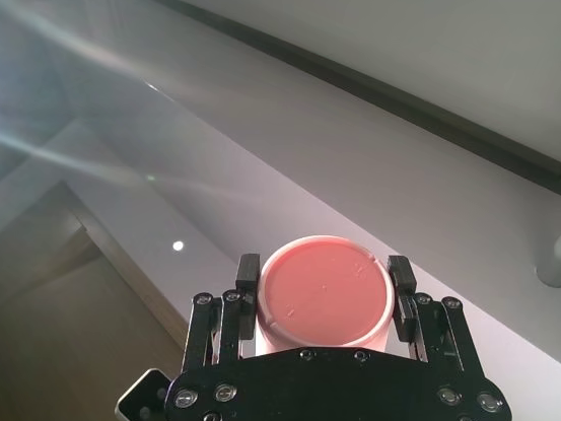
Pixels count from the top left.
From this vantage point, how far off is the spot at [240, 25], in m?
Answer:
1.343 m.
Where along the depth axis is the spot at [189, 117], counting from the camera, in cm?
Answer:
104.3 cm.
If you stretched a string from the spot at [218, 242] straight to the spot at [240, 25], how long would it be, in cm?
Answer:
72.8 cm.
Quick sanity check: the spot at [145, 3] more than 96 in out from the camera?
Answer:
No.
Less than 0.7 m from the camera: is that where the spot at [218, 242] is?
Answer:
No.
